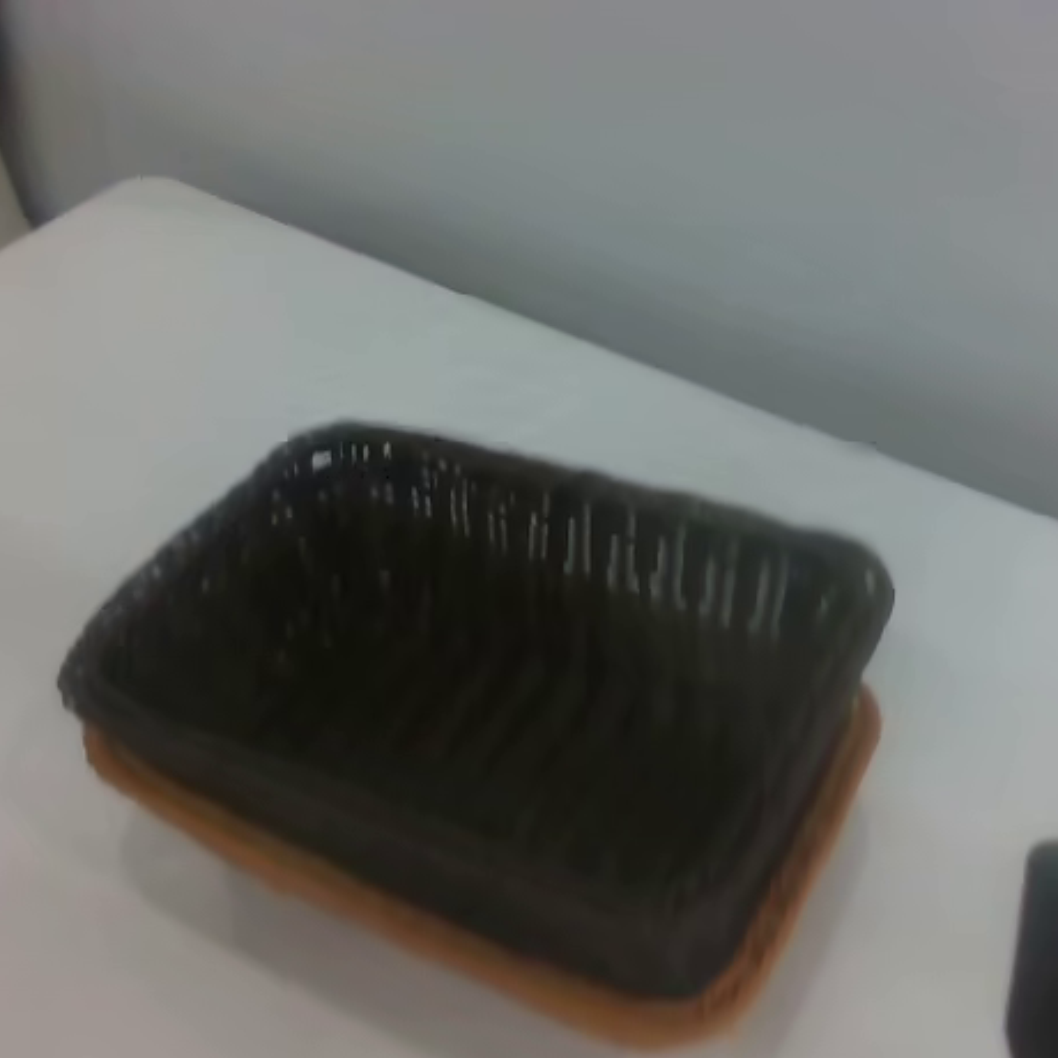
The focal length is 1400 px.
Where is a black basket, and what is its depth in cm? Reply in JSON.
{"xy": [493, 668], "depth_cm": 68.2}
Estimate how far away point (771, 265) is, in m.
0.824
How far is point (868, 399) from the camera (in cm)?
85.0
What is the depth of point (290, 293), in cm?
91.1
